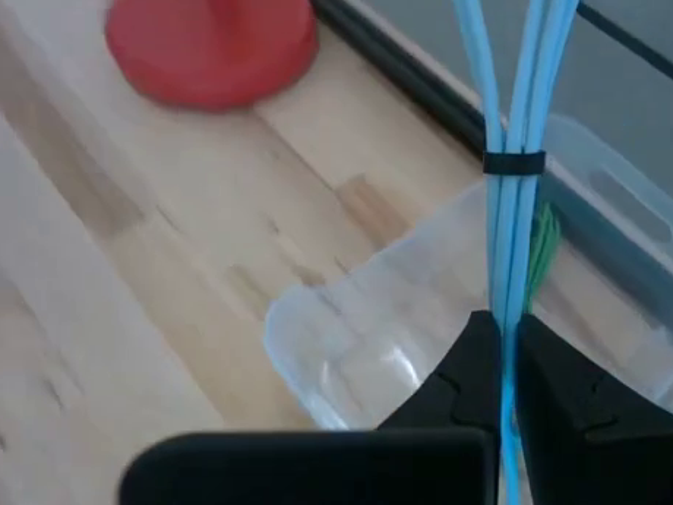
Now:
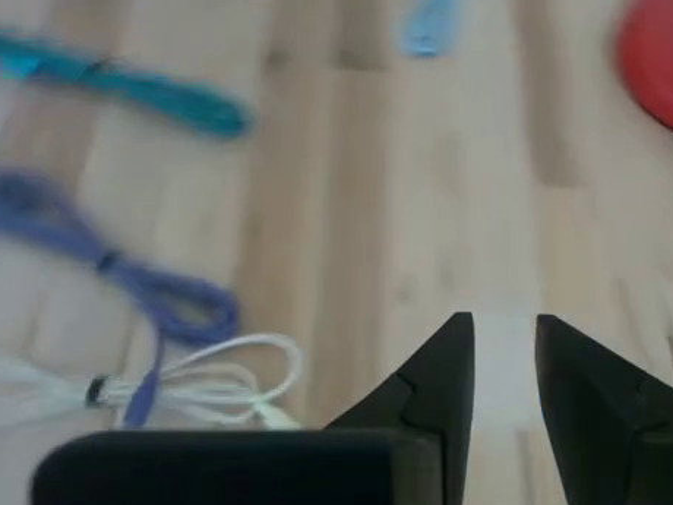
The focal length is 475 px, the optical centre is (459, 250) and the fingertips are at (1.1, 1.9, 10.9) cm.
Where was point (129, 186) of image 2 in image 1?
out of view
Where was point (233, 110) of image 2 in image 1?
out of view
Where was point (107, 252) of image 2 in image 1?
out of view
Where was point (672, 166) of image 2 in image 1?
[237, 138]
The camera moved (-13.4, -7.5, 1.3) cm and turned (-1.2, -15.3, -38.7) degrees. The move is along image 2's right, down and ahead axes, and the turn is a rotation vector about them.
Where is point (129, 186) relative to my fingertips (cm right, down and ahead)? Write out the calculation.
In image 1: out of view, so can't triangulate
Estimated depth ≈ 26.6 cm
Right of the camera ≈ -18.7 cm
Down from the camera ≈ -3.6 cm
Offset = (right, down, depth) - fingertips = (-18.7, -3.6, 26.6) - (1.1, 1.9, 10.9) = (-19.8, -5.5, 15.7) cm
Between the fingers? no
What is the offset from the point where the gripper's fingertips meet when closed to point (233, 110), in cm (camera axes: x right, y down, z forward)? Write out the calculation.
In image 1: out of view, so can't triangulate
Estimated depth ≈ 28.6 cm
Right of the camera ≈ -13.8 cm
Down from the camera ≈ -8.5 cm
Offset = (right, down, depth) - fingertips = (-13.8, -8.5, 28.6) - (1.1, 1.9, 10.9) = (-14.9, -10.4, 17.7) cm
Between the fingers? no
